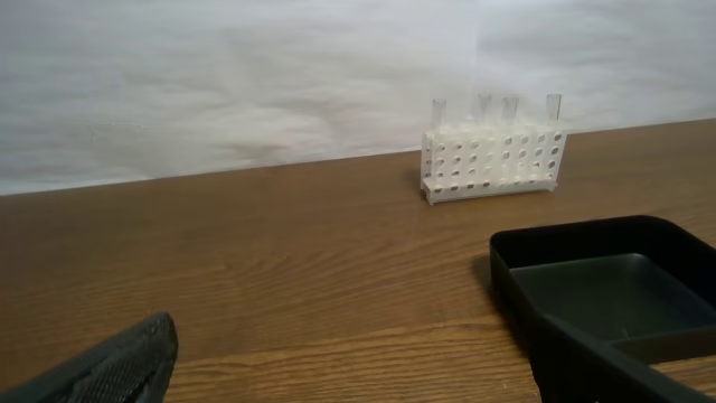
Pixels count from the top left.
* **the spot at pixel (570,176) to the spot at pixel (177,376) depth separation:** 249 millimeters
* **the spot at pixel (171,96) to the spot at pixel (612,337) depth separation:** 257 millimeters
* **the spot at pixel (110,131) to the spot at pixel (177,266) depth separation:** 160 millimeters
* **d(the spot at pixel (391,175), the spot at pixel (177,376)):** 396 millimeters
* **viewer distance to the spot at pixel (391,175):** 575 millimeters
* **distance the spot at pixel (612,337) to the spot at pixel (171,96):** 616 millimeters
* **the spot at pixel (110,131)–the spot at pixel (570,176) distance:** 711 millimeters
